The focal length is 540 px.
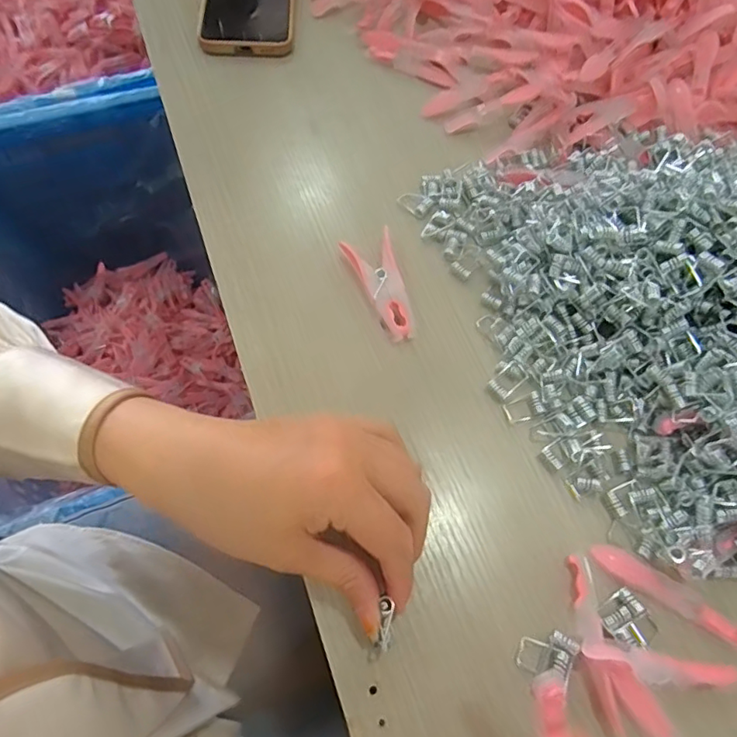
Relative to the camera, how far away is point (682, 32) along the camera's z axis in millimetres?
405

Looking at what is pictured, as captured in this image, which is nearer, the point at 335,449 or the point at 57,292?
the point at 335,449

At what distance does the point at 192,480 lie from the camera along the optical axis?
23.6cm

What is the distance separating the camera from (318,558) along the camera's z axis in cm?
23.8

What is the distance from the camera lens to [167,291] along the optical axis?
1011mm

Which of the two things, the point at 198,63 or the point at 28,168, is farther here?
the point at 28,168

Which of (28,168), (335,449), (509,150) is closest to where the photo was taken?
(335,449)

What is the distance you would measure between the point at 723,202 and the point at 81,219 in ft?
3.293

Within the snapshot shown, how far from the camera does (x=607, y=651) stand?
0.812 ft

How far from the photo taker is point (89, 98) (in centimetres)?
85.9

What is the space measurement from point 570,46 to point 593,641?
416 mm

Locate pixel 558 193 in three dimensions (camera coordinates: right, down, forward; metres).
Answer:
(0.127, -0.117, 0.358)

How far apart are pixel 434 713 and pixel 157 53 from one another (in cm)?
50.4

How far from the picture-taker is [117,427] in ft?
0.818

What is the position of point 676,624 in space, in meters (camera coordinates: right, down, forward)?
(0.154, 0.128, 0.268)

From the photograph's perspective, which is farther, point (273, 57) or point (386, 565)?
point (273, 57)

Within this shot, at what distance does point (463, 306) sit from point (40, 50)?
95.2 centimetres

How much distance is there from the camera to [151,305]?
1.005 meters

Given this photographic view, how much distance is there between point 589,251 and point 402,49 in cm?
25.0

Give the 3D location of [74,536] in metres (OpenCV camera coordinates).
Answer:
(-0.241, 0.138, 0.442)

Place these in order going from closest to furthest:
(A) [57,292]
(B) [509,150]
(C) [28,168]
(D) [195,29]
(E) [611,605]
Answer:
(E) [611,605], (B) [509,150], (D) [195,29], (C) [28,168], (A) [57,292]

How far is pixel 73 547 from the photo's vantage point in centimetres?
43.3

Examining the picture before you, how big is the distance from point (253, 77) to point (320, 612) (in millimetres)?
397
